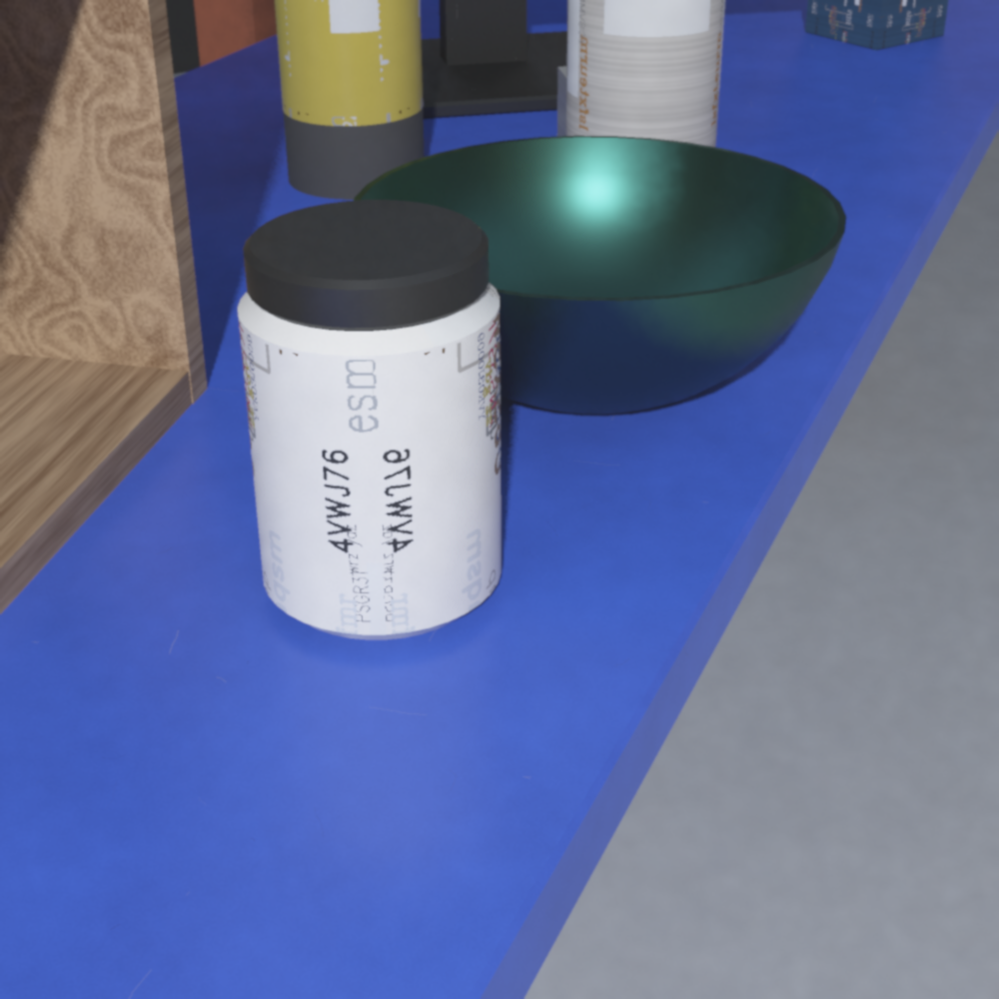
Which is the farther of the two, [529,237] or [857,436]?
[857,436]

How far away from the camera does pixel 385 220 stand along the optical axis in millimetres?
462

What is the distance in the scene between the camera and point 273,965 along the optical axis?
364mm

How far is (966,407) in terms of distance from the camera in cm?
238.7

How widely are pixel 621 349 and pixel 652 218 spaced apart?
169mm

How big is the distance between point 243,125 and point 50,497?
492 mm

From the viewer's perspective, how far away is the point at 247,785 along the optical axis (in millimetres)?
420

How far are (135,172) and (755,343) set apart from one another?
0.779 feet

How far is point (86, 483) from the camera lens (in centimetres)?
54.1

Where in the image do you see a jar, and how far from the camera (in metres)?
[374,415], 0.435 metres

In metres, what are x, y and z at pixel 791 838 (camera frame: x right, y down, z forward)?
(0.289, 0.336, 1.550)

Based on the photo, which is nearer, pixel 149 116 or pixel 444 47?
pixel 149 116

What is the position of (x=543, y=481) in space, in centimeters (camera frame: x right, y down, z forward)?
(1.6, -0.7, 56.6)

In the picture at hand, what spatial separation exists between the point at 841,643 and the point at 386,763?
1.482m

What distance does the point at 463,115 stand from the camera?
976 mm

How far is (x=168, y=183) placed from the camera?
0.579m

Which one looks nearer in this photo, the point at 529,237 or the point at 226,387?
the point at 226,387

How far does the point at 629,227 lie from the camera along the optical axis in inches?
27.57
